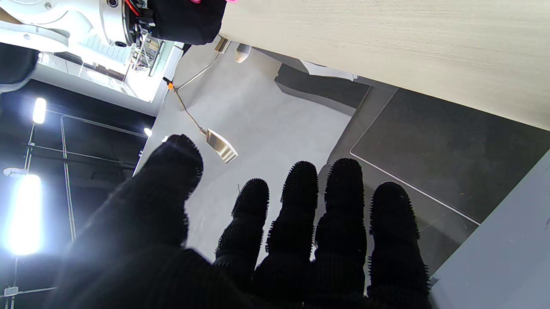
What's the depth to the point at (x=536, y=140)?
35.0 cm
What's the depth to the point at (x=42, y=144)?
380.2 cm
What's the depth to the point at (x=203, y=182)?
89.8 cm
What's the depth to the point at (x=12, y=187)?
281.7 cm
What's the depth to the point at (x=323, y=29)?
36.7 cm
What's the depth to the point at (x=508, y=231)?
21.6 cm
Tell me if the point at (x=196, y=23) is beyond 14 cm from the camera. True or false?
True
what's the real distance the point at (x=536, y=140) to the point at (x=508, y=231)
24.8 cm
